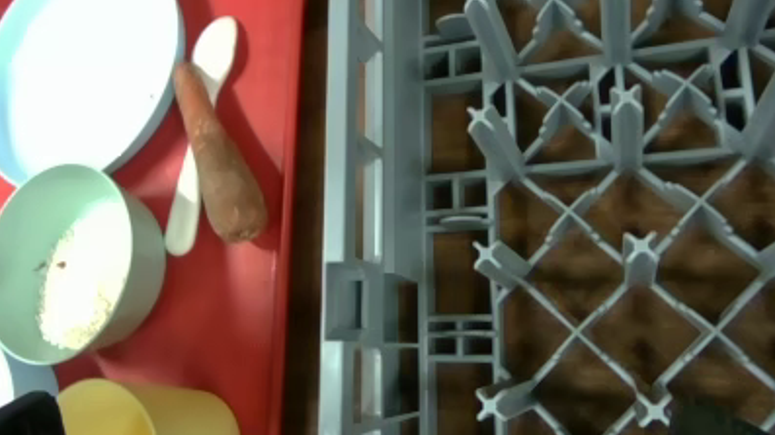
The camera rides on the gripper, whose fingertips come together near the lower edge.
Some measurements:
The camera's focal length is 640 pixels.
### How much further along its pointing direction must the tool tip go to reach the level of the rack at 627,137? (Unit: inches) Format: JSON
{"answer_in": 6.8}

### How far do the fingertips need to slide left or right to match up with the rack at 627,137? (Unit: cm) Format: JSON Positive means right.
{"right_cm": 10.6}

